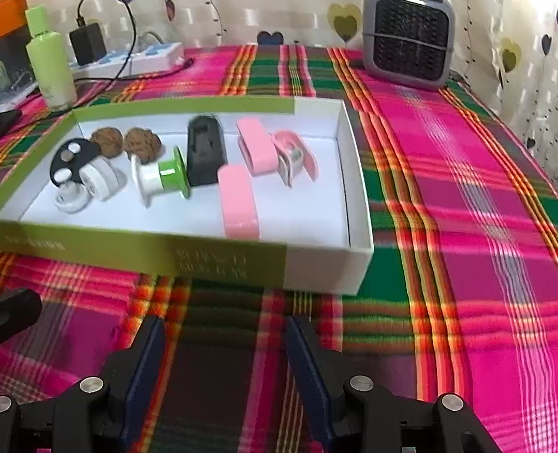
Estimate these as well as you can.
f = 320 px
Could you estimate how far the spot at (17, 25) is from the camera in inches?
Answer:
13.9 in
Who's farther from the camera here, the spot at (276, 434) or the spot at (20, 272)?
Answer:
The spot at (20, 272)
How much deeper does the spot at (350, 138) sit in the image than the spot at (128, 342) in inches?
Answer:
2.6 in
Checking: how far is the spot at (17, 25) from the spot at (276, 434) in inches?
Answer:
28.0 in
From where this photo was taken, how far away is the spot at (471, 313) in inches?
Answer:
5.8 in
